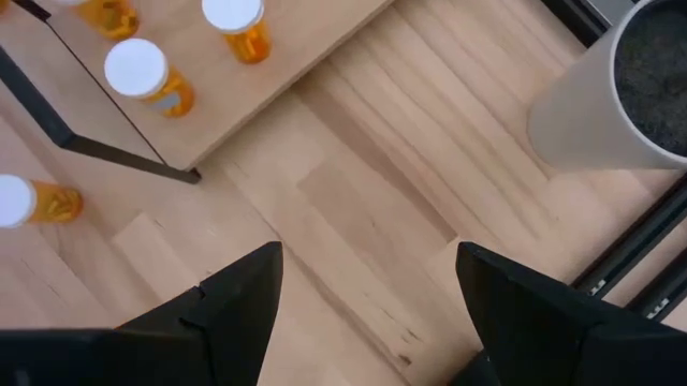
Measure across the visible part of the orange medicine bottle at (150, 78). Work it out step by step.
Actual size ~ 3.8 cm
Edge pixels: (140, 99), (163, 54)
Size in the image = sqrt((163 - 140)**2 + (99 - 54)**2) = 51 px
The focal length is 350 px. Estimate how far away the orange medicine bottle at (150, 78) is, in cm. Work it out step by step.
Distance = focal length * actual size / size in the image = 350 * 3.8 / 51 = 26.1 cm
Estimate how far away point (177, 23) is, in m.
0.333
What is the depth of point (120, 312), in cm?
35.4
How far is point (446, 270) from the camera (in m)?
0.363
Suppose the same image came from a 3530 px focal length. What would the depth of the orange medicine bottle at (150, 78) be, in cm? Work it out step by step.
Distance = focal length * actual size / size in the image = 3530 * 3.8 / 51 = 263.0 cm
